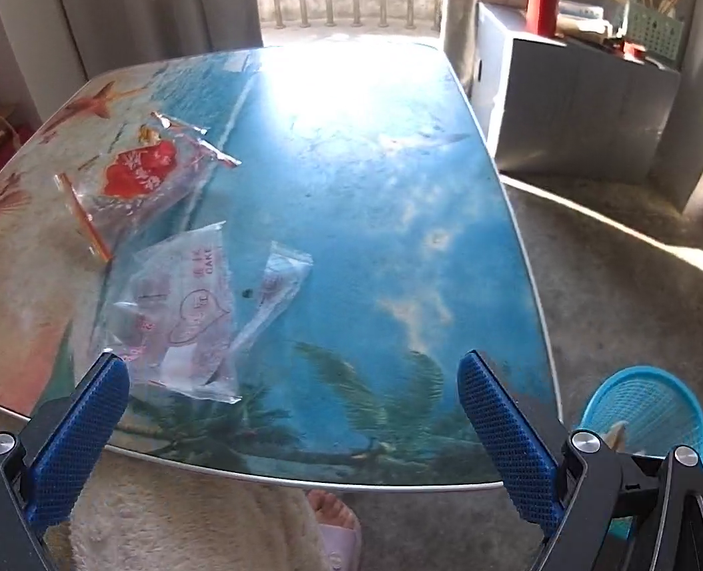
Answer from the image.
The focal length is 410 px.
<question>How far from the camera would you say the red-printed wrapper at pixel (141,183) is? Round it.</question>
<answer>The camera sees the red-printed wrapper at pixel (141,183) at a depth of 31 cm.</answer>
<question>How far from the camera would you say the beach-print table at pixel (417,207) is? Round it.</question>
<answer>The camera sees the beach-print table at pixel (417,207) at a depth of 31 cm.</answer>
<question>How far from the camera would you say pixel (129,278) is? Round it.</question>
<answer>The camera sees pixel (129,278) at a depth of 27 cm.</answer>
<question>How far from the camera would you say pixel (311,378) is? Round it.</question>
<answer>The camera sees pixel (311,378) at a depth of 23 cm.</answer>
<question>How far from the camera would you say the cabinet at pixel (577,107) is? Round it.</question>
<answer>The camera sees the cabinet at pixel (577,107) at a depth of 87 cm.</answer>
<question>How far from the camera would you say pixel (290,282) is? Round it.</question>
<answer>The camera sees pixel (290,282) at a depth of 27 cm.</answer>
